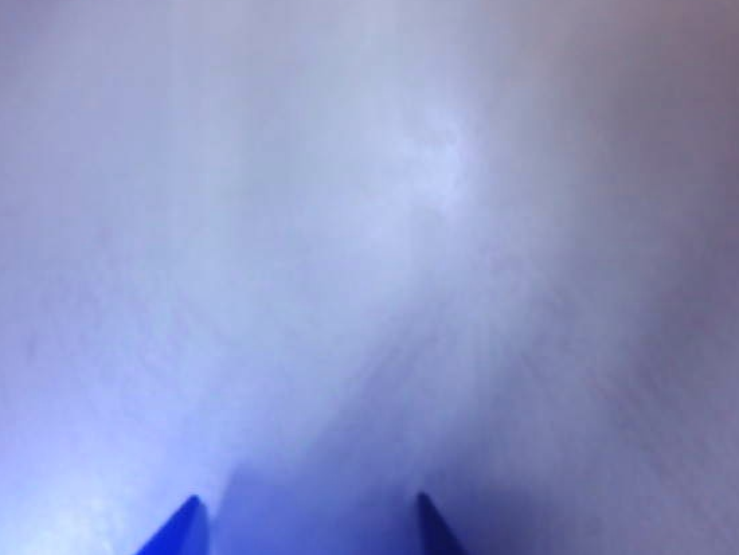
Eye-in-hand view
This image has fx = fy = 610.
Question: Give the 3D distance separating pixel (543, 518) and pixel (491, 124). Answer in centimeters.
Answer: 7.0 centimeters

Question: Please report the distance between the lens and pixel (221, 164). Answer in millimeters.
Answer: 116 millimeters

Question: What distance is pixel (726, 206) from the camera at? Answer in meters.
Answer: 0.108 meters

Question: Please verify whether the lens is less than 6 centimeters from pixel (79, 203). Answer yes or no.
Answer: No

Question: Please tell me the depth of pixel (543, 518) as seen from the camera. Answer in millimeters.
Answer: 105 millimeters

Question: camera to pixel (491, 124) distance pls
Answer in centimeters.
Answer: 11.3 centimeters

